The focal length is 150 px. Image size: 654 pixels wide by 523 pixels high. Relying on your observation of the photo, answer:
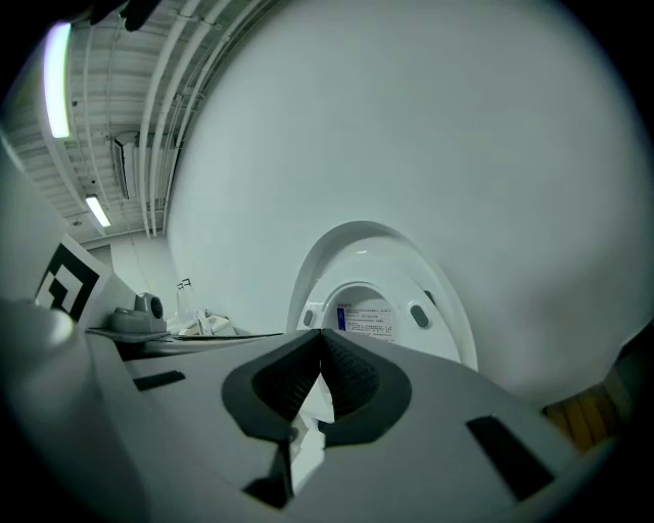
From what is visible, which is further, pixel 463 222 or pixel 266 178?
pixel 266 178

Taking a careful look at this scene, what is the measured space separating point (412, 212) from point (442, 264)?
0.121 meters

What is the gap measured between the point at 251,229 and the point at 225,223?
0.241 m

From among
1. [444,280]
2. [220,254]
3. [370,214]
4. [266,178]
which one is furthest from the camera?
[220,254]

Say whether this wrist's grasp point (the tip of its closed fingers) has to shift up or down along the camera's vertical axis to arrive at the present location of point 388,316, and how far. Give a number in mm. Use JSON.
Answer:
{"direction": "down", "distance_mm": 70}

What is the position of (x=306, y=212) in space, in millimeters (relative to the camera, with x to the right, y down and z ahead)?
(-49, -124, 417)

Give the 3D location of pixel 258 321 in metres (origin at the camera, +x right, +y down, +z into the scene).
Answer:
(-0.318, 0.309, 0.684)

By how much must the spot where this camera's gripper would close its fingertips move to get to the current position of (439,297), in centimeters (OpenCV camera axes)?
(21.8, 2.0, 13.0)

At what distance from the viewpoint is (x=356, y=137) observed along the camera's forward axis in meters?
0.312

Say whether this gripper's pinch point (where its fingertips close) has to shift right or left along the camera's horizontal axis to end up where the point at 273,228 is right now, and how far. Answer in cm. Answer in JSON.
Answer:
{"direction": "left", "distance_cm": 16.3}

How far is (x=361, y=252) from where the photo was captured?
33.6cm

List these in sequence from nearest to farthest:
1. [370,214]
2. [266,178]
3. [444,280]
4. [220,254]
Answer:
1. [444,280]
2. [370,214]
3. [266,178]
4. [220,254]

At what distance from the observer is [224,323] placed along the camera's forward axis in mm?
774

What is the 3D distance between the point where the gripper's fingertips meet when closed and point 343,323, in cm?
27.4

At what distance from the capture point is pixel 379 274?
31.0 centimetres

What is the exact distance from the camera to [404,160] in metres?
0.270

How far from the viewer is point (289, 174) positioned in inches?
16.95

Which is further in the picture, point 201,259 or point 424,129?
point 201,259

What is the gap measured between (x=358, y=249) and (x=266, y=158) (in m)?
0.458

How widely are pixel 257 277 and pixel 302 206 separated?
1.182 ft

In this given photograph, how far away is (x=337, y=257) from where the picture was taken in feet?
1.208

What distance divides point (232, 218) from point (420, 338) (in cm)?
80.1

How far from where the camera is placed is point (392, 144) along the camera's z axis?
0.274 metres

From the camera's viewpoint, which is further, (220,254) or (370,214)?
(220,254)

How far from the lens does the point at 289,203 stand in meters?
0.444

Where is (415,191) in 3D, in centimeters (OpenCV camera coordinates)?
(18.5, -13.4, 27.0)

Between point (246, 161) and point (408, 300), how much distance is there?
28.75 inches
